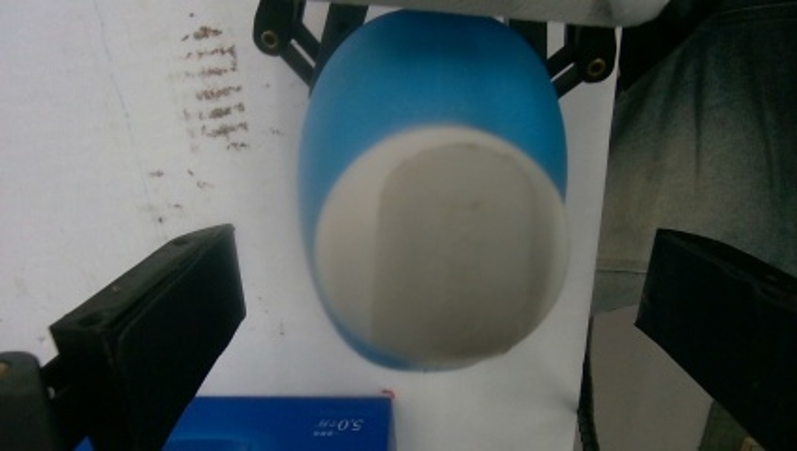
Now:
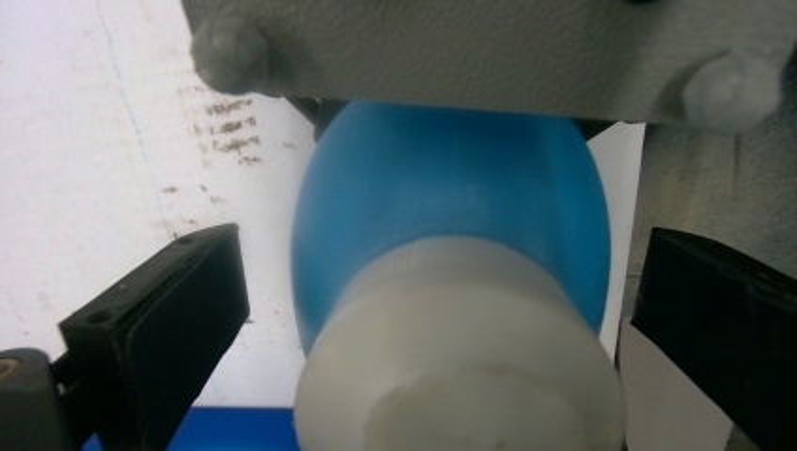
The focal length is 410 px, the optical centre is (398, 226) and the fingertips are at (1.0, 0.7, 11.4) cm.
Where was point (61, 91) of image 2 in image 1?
[50, 73]
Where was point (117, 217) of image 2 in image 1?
[101, 201]
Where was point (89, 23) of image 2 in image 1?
[82, 8]
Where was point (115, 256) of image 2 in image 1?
[97, 241]
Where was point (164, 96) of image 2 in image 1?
[154, 81]
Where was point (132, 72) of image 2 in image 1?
[123, 56]
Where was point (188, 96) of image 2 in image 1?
[179, 82]
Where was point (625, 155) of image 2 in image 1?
[593, 145]
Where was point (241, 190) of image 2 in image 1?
[229, 175]
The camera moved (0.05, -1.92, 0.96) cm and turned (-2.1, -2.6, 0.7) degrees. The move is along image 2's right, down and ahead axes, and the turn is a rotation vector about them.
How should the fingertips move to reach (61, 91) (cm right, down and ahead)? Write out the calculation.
Same point in image 1: (50, 73)
Lens distortion: small
Without the rotation = (50, 73) rotated by (2.1, 2.6, -0.7) degrees = (74, 66)
Disparity in y = 66 - 91 = -25 px
Pixels from centre = 66 - 226 = -160 px
Depth = (focal length * move down - pixels from centre * move ahead) / disparity = (410 * (-1.92) - (-160) * 0.96) / (-25) = (-787.2 - (-153.6)) / (-25) = -633.6 / (-25) = 25.3 cm
Right of the camera ≈ -21.1 cm
Down from the camera ≈ -8.4 cm
Offset = (right, down, depth) - fingertips = (-21.1, -8.4, 25.3) - (1.0, 0.7, 11.4) = (-22.1, -9.1, 13.9) cm
Would the fingertips close on that exact spot? no
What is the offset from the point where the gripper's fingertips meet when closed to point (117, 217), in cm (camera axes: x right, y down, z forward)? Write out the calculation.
Same point in image 1: (101, 201)
Lens distortion: small
Without the rotation = (101, 201) rotated by (2.1, 2.6, -0.7) degrees = (127, 190)
Disparity in y = 190 - 217 = -27 px
Pixels from centre = 190 - 226 = -36 px
Depth = (focal length * move down - pixels from centre * move ahead) / disparity = (410 * (-1.92) - (-36) * 0.96) / (-27) = (-787.2 - (-34.56)) / (-27) = -752.64 / (-27) = 27.9 cm
Right of the camera ≈ -19.4 cm
Down from the camera ≈ -0.6 cm
Offset = (right, down, depth) - fingertips = (-19.4, -0.6, 27.9) - (1.0, 0.7, 11.4) = (-20.4, -1.3, 16.5) cm
Would the fingertips close on that exact spot? no
